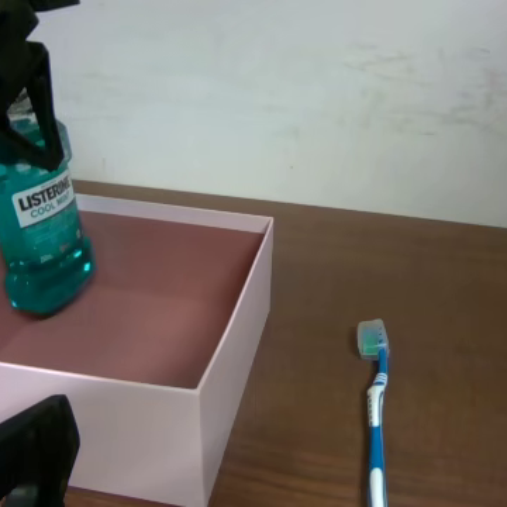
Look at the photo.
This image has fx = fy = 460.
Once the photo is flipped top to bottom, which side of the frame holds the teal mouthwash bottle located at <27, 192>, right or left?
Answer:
left
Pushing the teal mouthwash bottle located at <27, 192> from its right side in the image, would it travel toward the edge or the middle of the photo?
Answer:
the edge
